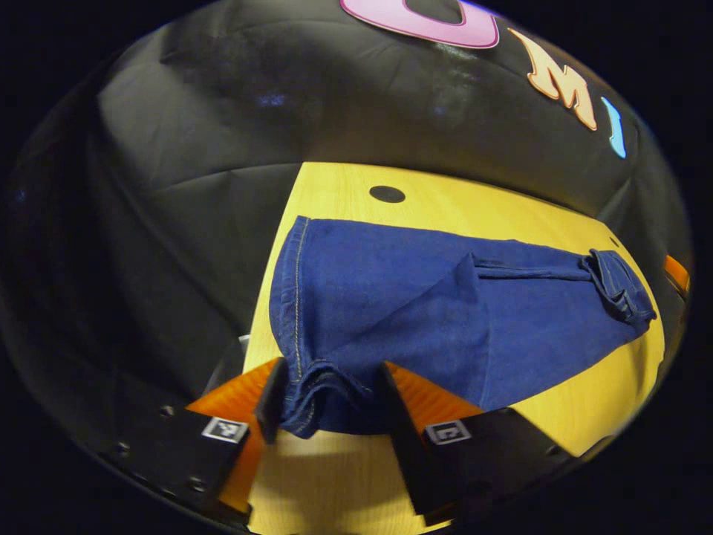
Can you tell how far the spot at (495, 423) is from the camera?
Maybe 5.6 centimeters.
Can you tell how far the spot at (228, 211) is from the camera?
Maybe 46.4 centimeters.
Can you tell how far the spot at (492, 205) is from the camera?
Maybe 39.7 centimeters.
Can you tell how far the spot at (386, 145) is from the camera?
Maybe 39.9 centimeters.
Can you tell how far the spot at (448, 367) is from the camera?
Maybe 15.1 centimeters.
